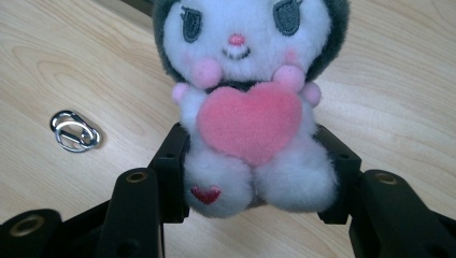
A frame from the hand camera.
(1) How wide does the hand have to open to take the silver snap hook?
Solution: 3.1 cm
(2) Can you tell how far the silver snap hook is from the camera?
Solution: 20.7 cm
